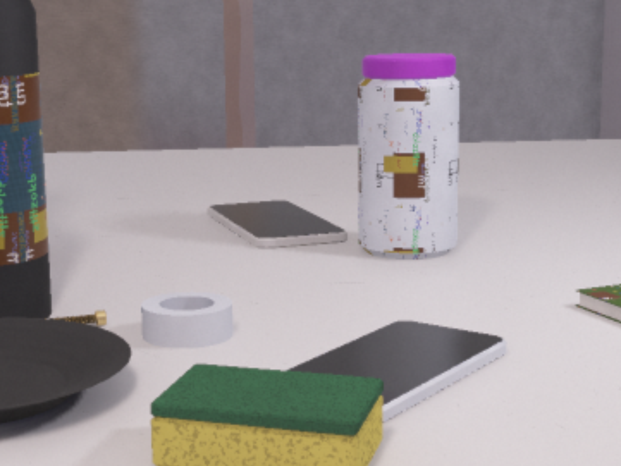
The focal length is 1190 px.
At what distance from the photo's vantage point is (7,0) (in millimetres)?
668

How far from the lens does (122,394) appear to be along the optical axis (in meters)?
0.585

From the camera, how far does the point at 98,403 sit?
572 millimetres

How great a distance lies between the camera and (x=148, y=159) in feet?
4.617

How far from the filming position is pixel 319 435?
1.553 ft

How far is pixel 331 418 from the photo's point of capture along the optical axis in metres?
0.472

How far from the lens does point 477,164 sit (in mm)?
1329

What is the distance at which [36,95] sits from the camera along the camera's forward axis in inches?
27.40

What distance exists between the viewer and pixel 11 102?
67.5cm
